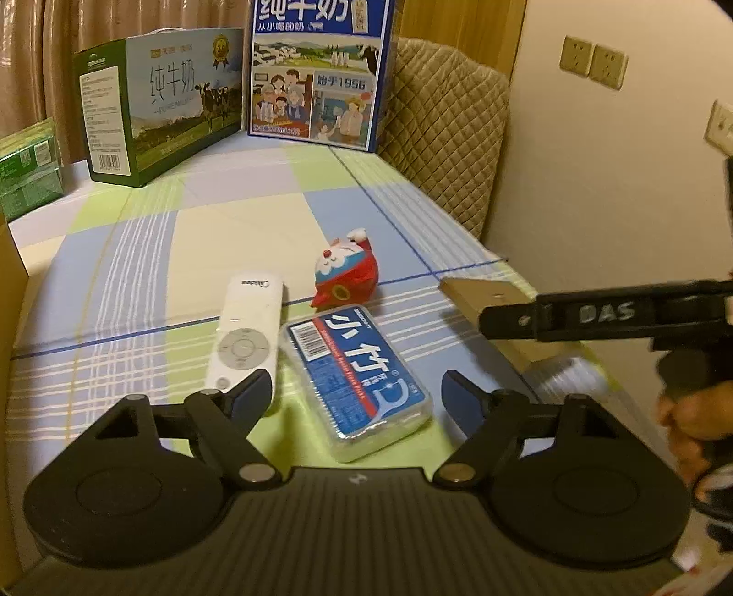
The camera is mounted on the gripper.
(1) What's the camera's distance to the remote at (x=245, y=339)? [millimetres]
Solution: 201 millimetres
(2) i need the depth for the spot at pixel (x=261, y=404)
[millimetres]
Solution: 125 millimetres
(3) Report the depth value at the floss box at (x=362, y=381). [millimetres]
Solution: 169 millimetres
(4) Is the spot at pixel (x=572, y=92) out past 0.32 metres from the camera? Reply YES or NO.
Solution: YES
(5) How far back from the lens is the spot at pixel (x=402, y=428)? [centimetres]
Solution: 16.7 centimetres
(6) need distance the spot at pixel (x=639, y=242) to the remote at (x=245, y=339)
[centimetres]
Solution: 73.5 centimetres
